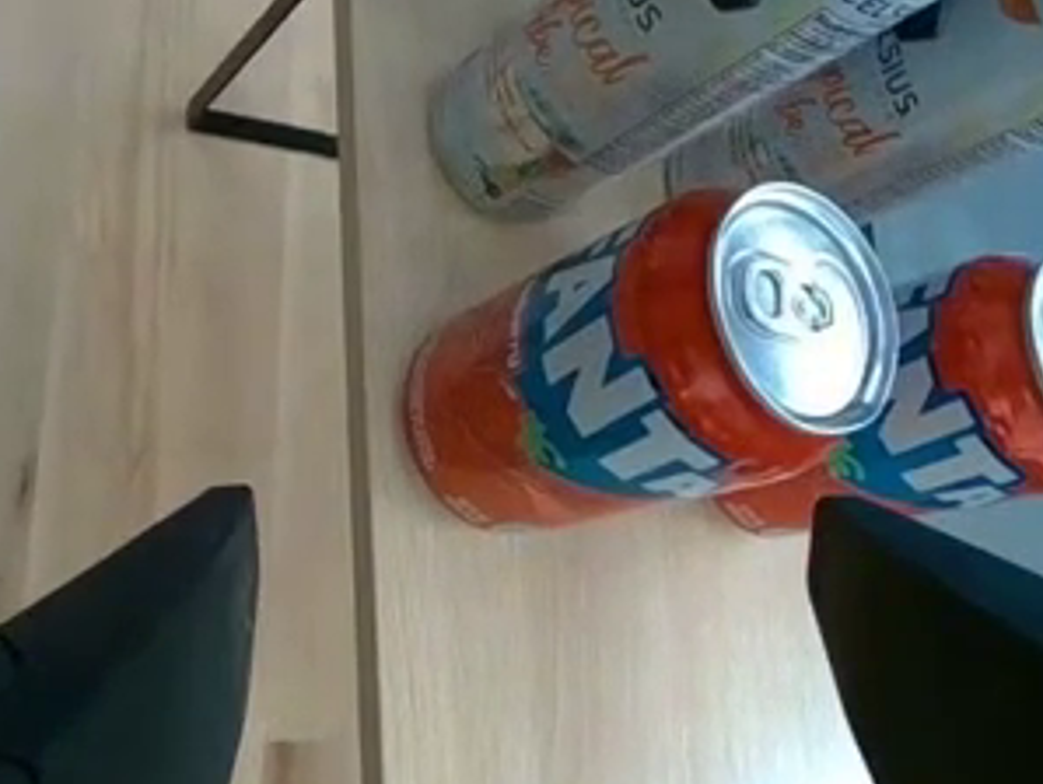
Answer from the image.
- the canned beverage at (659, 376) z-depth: 0.23 m
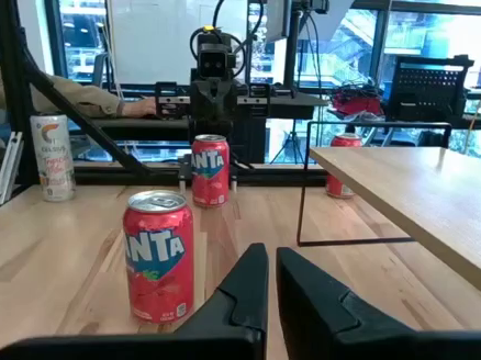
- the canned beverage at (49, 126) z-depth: 0.59 m
